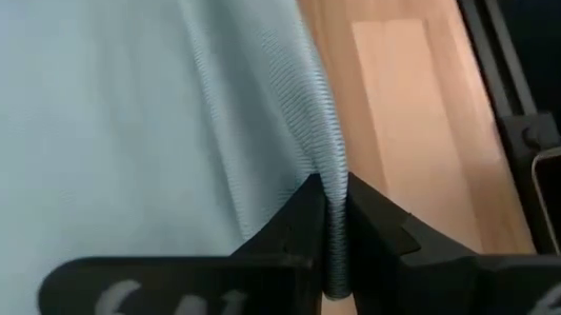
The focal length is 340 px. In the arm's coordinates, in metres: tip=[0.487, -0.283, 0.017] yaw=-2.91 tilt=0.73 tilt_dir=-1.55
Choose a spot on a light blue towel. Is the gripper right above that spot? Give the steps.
Light blue towel: pixel (148, 129)
Going straight down, the gripper lands at: (329, 188)
Offset right in the picture: about -0.061 m
Offset up in the picture: about 0.021 m
Picture right, in the arm's axes = (cos(yaw), sin(yaw)) = (cos(-2.91), sin(-2.91)) = (-0.973, -0.230)
Picture up, in the arm's axes = (-sin(yaw), cos(yaw)) = (0.230, -0.973)
Move = offset right * picture right + offset up * picture up = -0.061 * (-0.973, -0.230) + 0.021 * (0.230, -0.973) = (0.064, -0.006) m
Goal = tip + move = (0.487, -0.283) + (0.064, -0.006) = (0.551, -0.289) m
Distance to move = sqrt(0.064^2 + (-0.006)^2) = 0.064 m
Lined up (within 0.02 m)? 0.064 >= 0.02, so no
